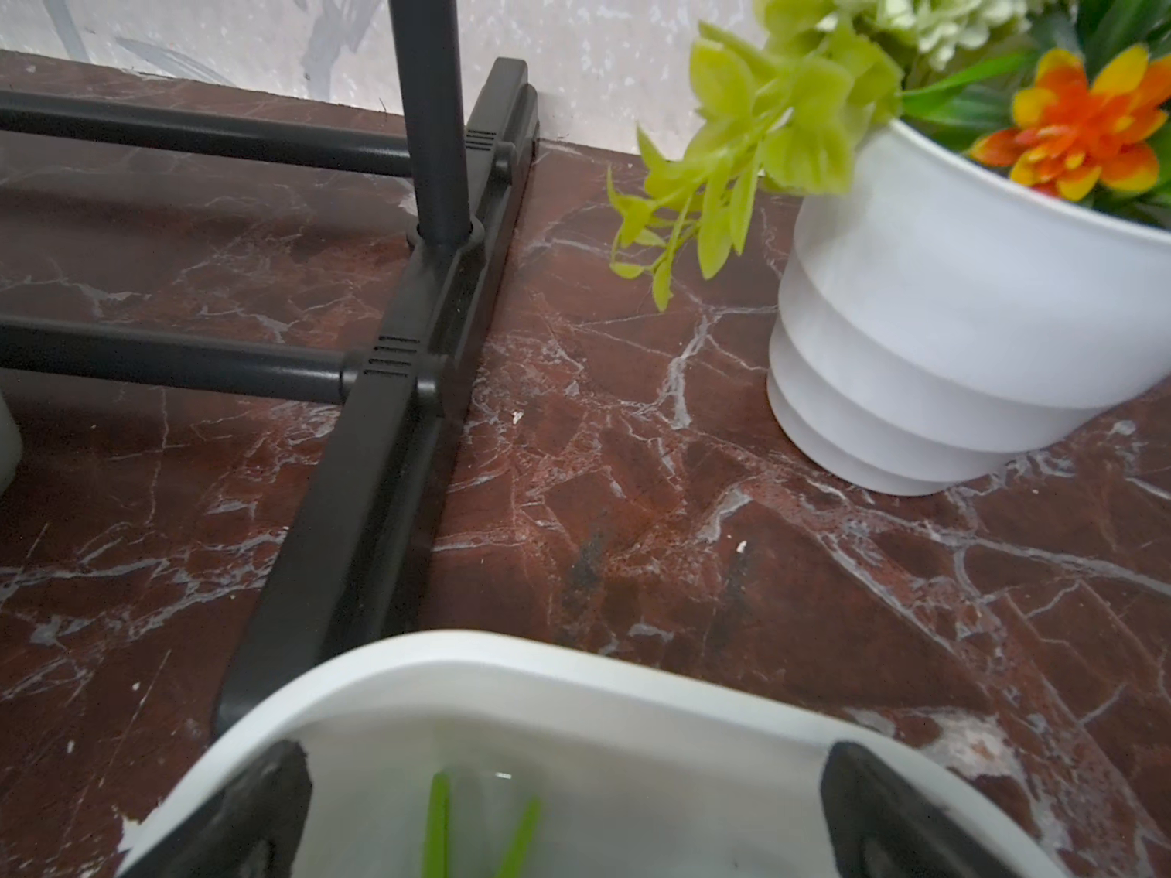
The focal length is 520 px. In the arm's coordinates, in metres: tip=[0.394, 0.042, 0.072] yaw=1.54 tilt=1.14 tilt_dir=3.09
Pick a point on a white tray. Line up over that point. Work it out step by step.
White tray: pixel (559, 668)
Going straight down, the gripper lands at: (552, 810)
Offset right in the image ≈ -0.001 m
Offset up in the image ≈ 0.015 m
Image right, in the arm's axes = (cos(yaw), sin(yaw)) = (cos(1.54), sin(1.54)) = (0.031, 1.000)
Image up, in the arm's axes = (-sin(yaw), cos(yaw)) = (-1.000, 0.031)
Move = offset right · image right + offset up · image up = -0.001 · (0.031, 1.000) + 0.015 · (-1.000, 0.031) = (-0.015, -0.001) m
Target = tip + move = (0.394, 0.042) + (-0.015, -0.001) = (0.379, 0.041) m
Distance to move = √((-0.015)² + (-0.001)²) = 0.015 m
Lined up before the move (within 0.02 m)? 0.015 < 0.02, so yes
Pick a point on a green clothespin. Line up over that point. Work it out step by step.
Green clothespin: pixel (435, 859)
Going straight down, the gripper lands at: (552, 810)
Offset right in the image ≈ -0.028 m
Offset up in the image ≈ -0.011 m
Image right, in the arm's axes = (cos(yaw), sin(yaw)) = (cos(1.54), sin(1.54)) = (0.031, 1.000)
Image up, in the arm's axes = (-sin(yaw), cos(yaw)) = (-1.000, 0.031)
Move = offset right · image right + offset up · image up = -0.028 · (0.031, 1.000) + (-0.011) · (-1.000, 0.031) = (0.010, -0.028) m
Target = tip + move = (0.394, 0.042) + (0.010, -0.028) = (0.404, 0.014) m
Distance to move = √(0.010² + (-0.028)²) = 0.030 m
Lined up before the move (within 0.02 m)? 0.030 ≥ 0.02, so no
